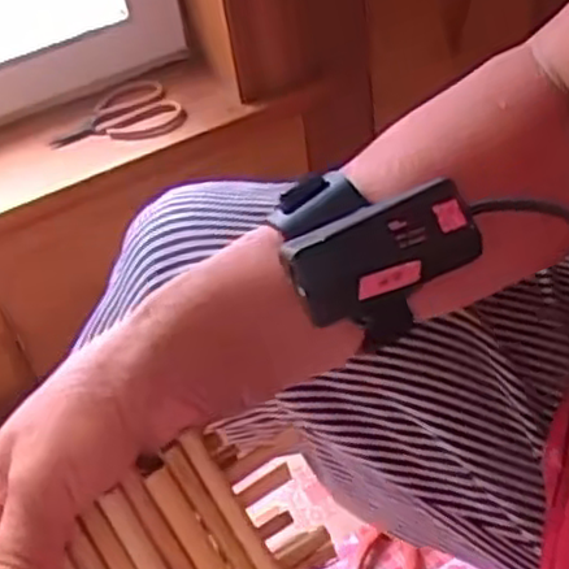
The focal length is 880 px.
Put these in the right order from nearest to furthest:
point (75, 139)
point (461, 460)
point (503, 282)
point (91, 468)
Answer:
point (91, 468) < point (503, 282) < point (461, 460) < point (75, 139)

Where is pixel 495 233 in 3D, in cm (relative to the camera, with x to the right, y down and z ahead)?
(8.9, -2.2, 36.5)

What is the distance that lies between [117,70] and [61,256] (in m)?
0.200

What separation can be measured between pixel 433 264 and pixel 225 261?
0.277ft

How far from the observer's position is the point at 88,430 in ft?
1.058

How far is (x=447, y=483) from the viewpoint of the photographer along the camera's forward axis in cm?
42.8

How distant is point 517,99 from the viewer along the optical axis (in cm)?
36.0

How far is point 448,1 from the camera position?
3.020 ft

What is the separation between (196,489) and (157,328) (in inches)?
2.59

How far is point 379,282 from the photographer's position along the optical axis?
1.024ft

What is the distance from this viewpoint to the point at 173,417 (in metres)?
0.345

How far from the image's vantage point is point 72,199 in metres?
0.830

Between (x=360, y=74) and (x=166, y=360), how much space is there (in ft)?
2.211

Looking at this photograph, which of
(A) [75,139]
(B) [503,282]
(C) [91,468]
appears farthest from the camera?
(A) [75,139]

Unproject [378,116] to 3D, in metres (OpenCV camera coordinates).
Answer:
(0.107, -0.191, 0.996)

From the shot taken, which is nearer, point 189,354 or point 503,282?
point 189,354

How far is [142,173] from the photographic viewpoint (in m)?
0.858

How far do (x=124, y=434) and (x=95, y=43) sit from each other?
65.7 cm

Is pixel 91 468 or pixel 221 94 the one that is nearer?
pixel 91 468

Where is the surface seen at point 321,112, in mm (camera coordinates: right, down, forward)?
(40, -186, 952)

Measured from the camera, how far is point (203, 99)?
904mm

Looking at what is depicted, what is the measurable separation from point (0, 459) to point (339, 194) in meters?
0.166

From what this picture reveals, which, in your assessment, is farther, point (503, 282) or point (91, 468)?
point (503, 282)
